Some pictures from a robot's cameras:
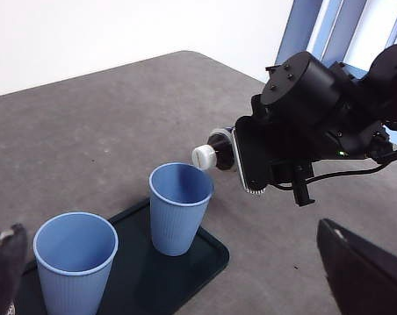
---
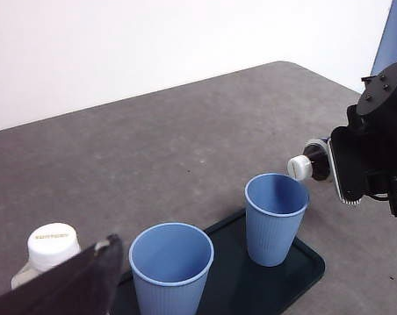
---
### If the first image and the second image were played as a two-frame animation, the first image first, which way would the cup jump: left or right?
right

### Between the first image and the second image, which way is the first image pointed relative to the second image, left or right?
right

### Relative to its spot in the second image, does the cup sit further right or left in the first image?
left

